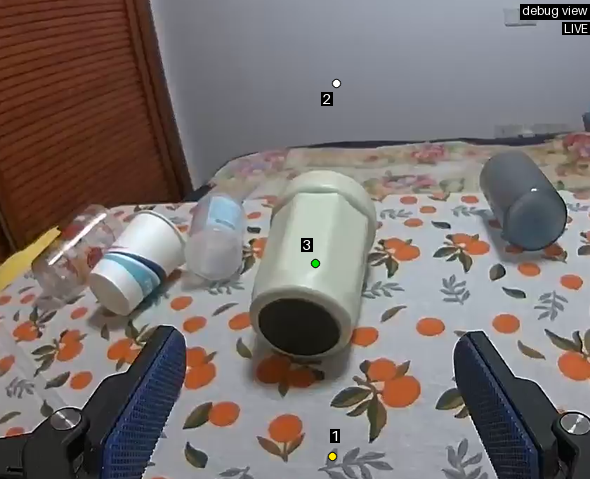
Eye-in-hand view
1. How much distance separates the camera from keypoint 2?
215.4cm.
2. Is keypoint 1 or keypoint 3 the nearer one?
Keypoint 1.
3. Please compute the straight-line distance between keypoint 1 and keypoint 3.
12.0cm.
